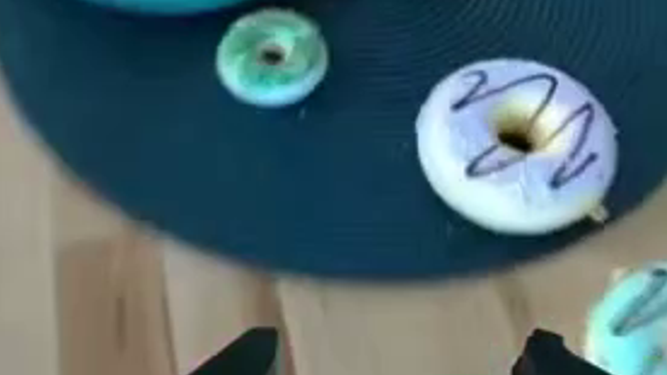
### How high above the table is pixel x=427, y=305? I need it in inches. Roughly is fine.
0 inches

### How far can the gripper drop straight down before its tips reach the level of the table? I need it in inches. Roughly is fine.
7 inches

